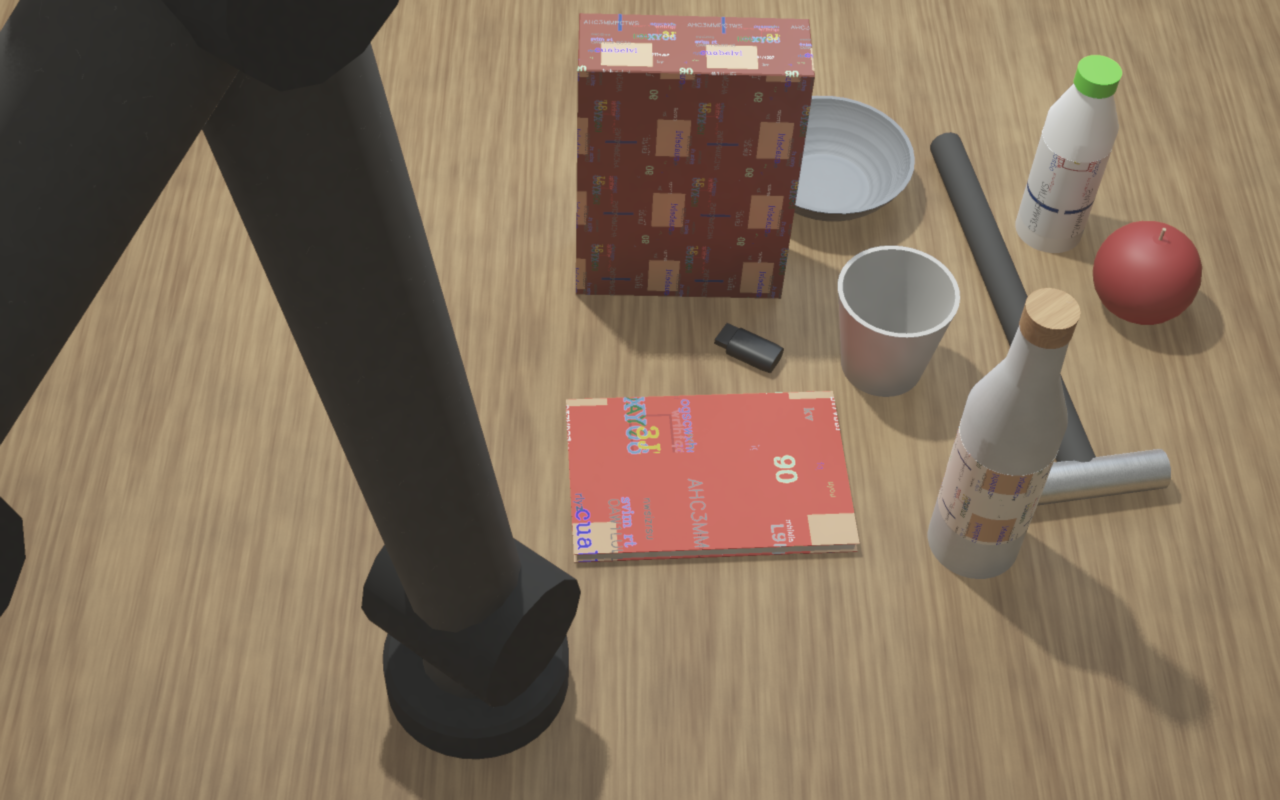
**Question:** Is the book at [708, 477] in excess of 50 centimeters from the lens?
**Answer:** Yep.

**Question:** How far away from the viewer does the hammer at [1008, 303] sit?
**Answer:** 122.0 centimeters.

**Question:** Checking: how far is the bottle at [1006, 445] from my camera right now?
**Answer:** 99.4 centimeters.

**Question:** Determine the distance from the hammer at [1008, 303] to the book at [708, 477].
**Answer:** 26.3 centimeters.

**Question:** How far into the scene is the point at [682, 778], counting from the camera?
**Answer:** 101.0 centimeters.

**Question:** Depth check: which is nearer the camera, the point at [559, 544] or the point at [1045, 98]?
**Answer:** The point at [559, 544].

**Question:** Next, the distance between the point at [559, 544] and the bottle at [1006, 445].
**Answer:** 29.6 centimeters.

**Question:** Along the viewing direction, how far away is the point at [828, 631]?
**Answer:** 107.5 centimeters.

